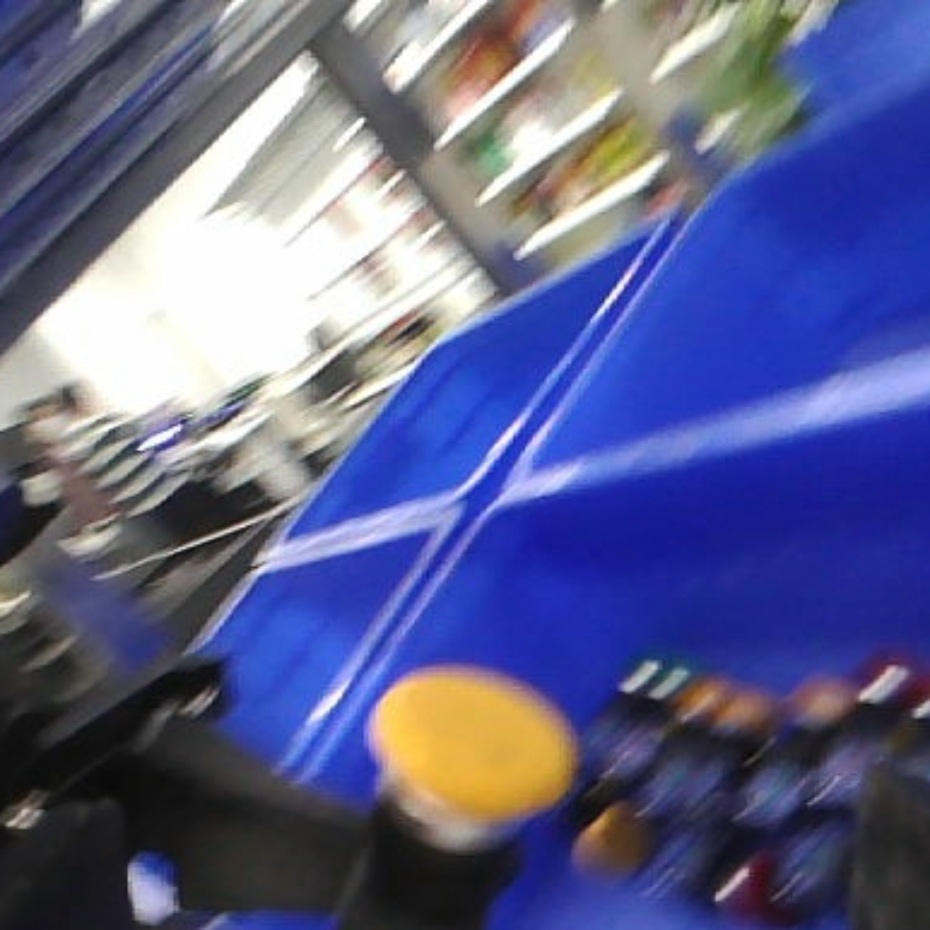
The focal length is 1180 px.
The fingertips would draw even with the yellow button @ x=466, y=736 after a forward move of 92 mm.
